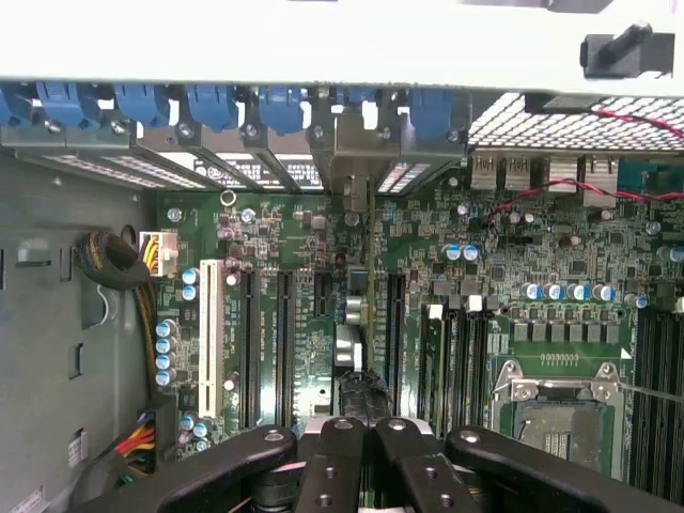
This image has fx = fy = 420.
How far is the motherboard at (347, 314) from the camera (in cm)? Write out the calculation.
True span ~ 27.6 cm
Opposite edges: (159, 305), (642, 330)
Span in the image = sqrt((642 - 159)**2 + (330 - 305)**2) = 484 px
Depth = focal length * true span / span in the image = 420 * 27.6 / 484 = 24.0 cm
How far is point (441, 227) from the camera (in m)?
0.237
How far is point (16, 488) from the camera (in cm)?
15.0
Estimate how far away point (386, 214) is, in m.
0.237
